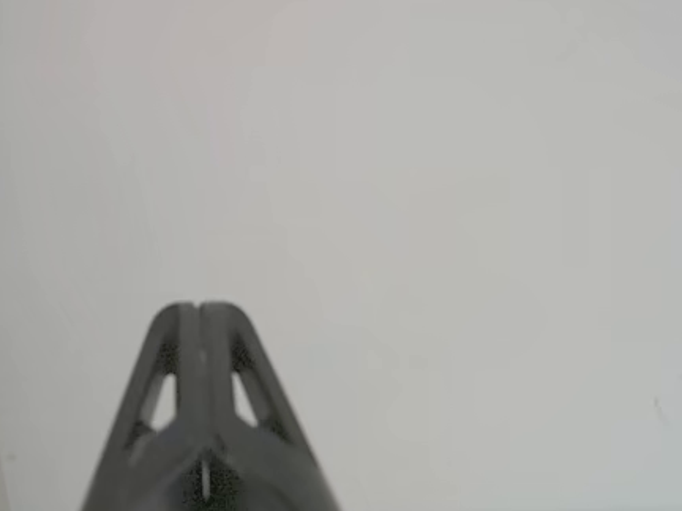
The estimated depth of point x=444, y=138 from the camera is 583 mm.
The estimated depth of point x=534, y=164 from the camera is 598 mm.
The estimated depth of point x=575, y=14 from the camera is 530 mm.
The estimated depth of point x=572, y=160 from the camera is 596 mm.
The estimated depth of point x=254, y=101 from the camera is 554 mm.
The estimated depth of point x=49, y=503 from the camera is 800 mm.
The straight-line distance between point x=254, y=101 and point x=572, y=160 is 232 mm.
